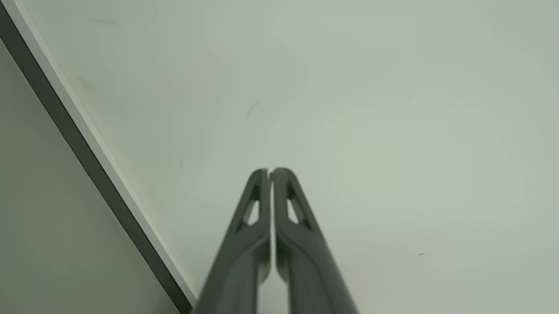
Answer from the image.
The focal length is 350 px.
Out of the spot at pixel [439, 254] and the spot at pixel [117, 82], which one is the farther away? Use a full sentence.
=> As for the spot at pixel [439, 254] and the spot at pixel [117, 82], the farther away is the spot at pixel [439, 254].
Guess how far the spot at pixel [436, 222] is from the lens. Use a full sentence.
=> The spot at pixel [436, 222] sits 0.67 meters from the camera.
So how far away from us is the spot at pixel [385, 263] in this picture? Use a full sentence.
=> Seen from the camera, the spot at pixel [385, 263] lies at a depth of 0.73 meters.
How far off is the spot at pixel [156, 124] from whoever took this picture? Use a full sentence.
=> The spot at pixel [156, 124] has a depth from the camera of 0.61 meters.
Looking at this photo, what's the depth of the spot at pixel [254, 119]? Use a full sentence.
=> The distance between the camera and the spot at pixel [254, 119] comes out to 0.59 meters.
